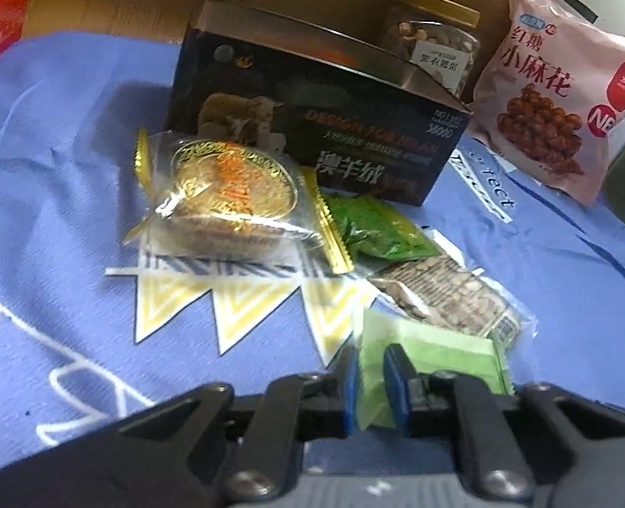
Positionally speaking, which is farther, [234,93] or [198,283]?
[234,93]

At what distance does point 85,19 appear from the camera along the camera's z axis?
14.08 inches

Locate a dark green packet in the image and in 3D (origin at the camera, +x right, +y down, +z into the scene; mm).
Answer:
(384, 229), at (44, -15, 259)

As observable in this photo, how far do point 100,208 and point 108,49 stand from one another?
0.221 m

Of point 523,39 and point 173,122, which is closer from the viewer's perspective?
point 173,122

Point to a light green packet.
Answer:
(427, 358)

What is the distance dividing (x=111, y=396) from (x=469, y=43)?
43.9 centimetres

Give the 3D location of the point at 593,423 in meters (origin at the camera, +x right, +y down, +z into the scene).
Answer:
(0.056, 0.035, 0.069)

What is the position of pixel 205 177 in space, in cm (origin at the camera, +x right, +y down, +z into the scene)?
(-5.3, -3.7, 20.3)

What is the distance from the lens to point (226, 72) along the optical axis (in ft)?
0.737

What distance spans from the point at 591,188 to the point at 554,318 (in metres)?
0.302

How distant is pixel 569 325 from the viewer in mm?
278

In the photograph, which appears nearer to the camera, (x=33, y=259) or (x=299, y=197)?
(x=33, y=259)

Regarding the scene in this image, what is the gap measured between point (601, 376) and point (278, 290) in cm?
23.8

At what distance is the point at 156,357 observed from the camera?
0.159 meters

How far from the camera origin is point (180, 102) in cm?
23.3

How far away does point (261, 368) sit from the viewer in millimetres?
175

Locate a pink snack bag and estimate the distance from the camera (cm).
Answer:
(562,91), 41.7 cm

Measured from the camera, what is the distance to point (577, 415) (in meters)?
0.074

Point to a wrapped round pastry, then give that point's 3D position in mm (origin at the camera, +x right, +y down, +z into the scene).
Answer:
(229, 200), at (-39, -25, 198)

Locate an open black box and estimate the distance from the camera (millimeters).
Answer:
(321, 108), 252 millimeters

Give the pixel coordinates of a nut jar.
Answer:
[433, 39]

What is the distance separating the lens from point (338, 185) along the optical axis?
0.296 meters
